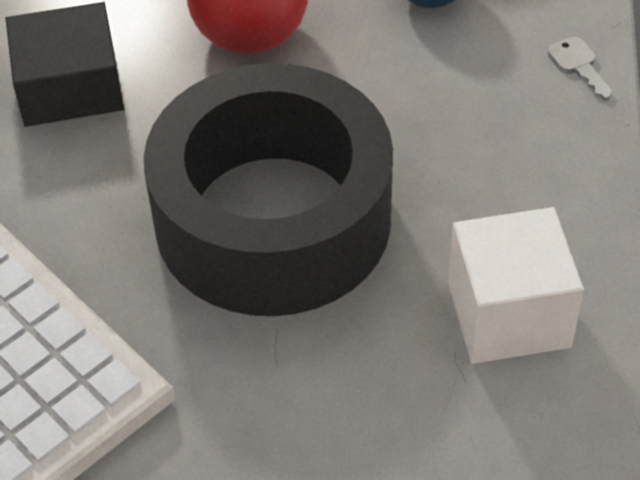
To pick up the roll of tape, how wide is it across? In centimeters, please. Tell me briefly.
11 centimeters or so.

How far is the roll of tape at column 264, row 129 away from the cube at column 514, row 285? In centimeters, please. Tell me briefly.
I'd say 16 centimeters.

Camera-to-cube at column 514, row 285 range? In centimeters, please. Tell me briefly.
Approximately 60 centimeters.

